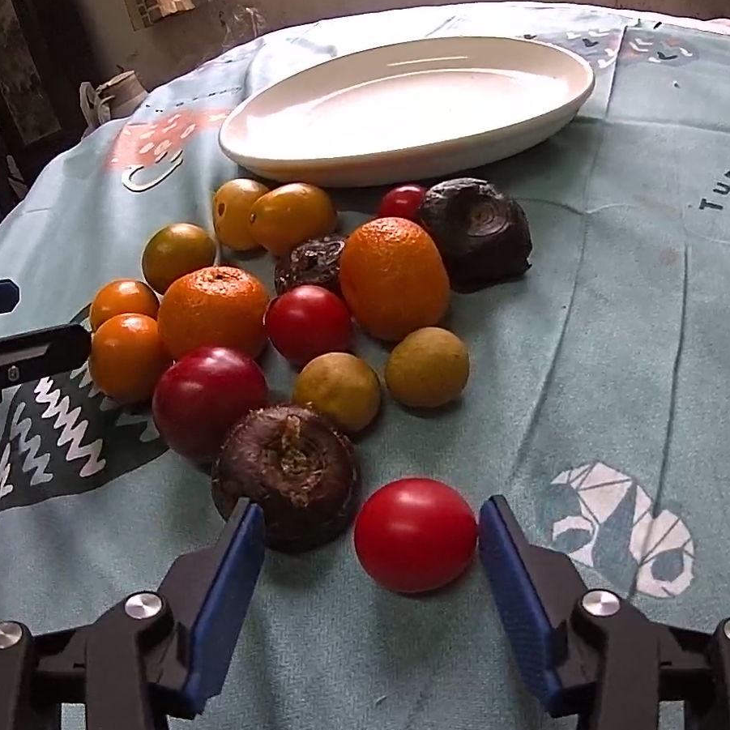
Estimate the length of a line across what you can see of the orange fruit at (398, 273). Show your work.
Physical size ≈ 3.7 cm
Edges: (344, 298), (439, 256)
Size in pixels = √((439 - 344)² + (298 - 256)²) = 104 px
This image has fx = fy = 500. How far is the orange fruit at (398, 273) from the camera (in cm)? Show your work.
Depth = focal length · physical size / size in pixels = 500 · 3.7 / 104 = 17.8 cm
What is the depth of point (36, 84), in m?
1.169
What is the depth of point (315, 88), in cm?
36.7
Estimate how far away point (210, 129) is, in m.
0.376
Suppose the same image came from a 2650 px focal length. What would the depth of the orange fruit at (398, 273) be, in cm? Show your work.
Depth = focal length · physical size / size in pixels = 2650 · 3.7 / 104 = 94.3 cm
